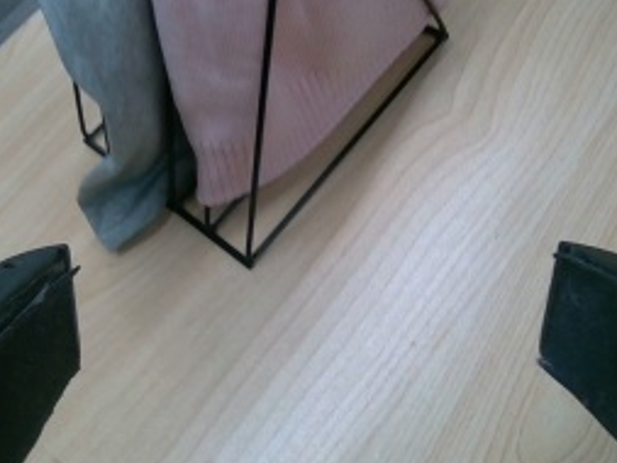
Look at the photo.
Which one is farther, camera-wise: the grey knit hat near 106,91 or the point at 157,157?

The point at 157,157.

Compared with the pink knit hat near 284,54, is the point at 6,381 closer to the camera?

Yes.

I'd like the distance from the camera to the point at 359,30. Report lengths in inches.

About 10.8 in.

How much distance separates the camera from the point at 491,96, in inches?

About 12.4 in.

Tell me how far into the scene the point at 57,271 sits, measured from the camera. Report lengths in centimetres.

About 8.2 cm.

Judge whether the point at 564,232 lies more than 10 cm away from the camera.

Yes.

